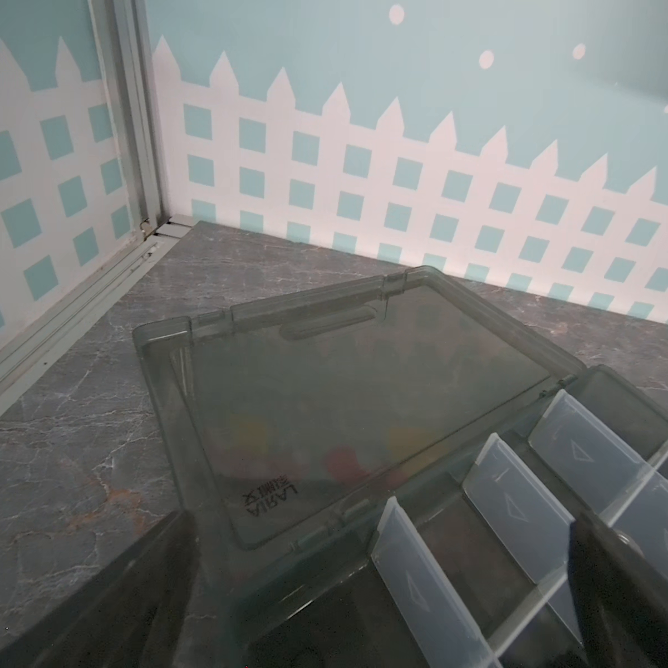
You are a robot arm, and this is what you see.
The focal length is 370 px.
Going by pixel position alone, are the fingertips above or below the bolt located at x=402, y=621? above
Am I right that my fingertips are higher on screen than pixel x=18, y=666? yes
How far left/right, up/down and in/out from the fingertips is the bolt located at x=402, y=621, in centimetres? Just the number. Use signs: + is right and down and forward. [+1.2, +11.5, +4.0]
